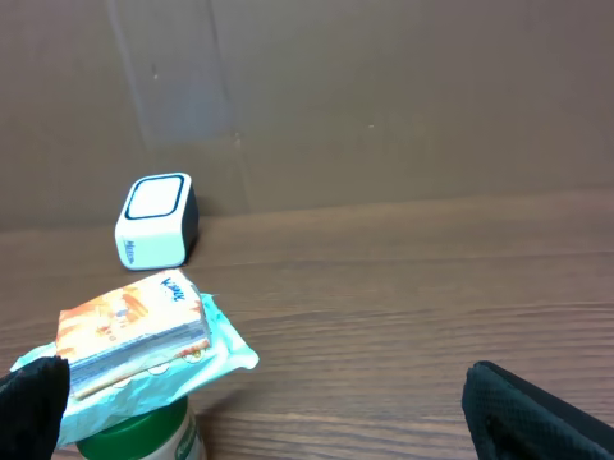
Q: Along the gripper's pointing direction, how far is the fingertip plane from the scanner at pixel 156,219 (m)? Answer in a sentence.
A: The along-axis distance from the fingertips to the scanner at pixel 156,219 works out to 0.403 m.
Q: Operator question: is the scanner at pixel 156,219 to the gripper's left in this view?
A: yes
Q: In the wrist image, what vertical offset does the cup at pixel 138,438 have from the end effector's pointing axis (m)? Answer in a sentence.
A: According to the wrist camera, the cup at pixel 138,438 sits relative to the claw's center line at 0.117 m down.
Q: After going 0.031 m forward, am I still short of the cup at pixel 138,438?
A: yes
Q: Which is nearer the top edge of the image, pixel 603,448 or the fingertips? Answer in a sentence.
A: The fingertips are closer to the top edge than pixel 603,448.
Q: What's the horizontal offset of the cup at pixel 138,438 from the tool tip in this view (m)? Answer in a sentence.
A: The sideways correction needed to align the end effector with the cup at pixel 138,438 is 0.067 m left.
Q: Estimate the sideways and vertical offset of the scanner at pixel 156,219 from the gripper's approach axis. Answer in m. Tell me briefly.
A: Shift 0.141 m left and 0.133 m down.
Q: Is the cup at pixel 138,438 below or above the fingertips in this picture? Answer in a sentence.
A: The cup at pixel 138,438 appears below the fingertips in the picture.
